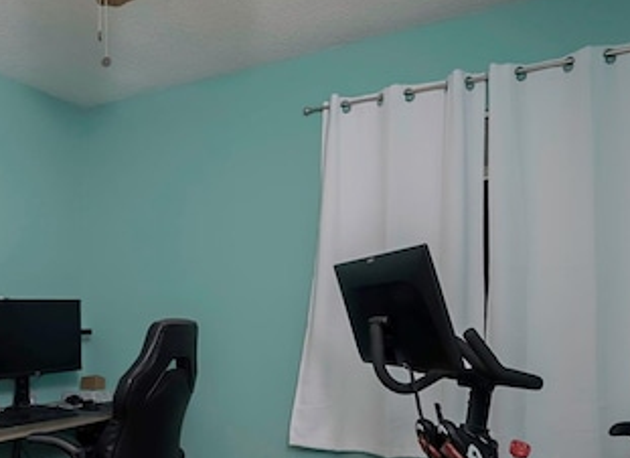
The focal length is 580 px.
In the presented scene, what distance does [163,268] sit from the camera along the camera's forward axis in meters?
3.04

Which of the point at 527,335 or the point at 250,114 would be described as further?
the point at 250,114

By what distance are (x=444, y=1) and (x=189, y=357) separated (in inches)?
68.3

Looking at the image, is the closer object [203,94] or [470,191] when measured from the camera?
[470,191]

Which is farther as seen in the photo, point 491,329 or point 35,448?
point 35,448

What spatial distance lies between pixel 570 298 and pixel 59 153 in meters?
2.65

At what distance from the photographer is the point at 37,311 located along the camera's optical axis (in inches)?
106

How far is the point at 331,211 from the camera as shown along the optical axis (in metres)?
2.62

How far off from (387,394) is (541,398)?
0.57 meters

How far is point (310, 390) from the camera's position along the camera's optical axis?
8.34 feet

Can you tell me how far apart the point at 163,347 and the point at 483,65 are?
1716 millimetres

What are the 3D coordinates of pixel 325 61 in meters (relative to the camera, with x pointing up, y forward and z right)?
(0.75, 2.86, 0.02)

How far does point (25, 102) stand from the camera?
3.03m

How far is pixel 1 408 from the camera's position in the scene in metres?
2.62

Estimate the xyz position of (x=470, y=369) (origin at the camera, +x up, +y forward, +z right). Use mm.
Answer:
(-381, 1560, 403)

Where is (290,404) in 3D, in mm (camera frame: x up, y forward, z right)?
(-836, 2653, -122)

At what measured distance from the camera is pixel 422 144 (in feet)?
8.37

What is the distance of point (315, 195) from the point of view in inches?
109

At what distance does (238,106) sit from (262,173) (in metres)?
0.38

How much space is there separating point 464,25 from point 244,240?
1321mm

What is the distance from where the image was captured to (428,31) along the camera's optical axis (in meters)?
2.70
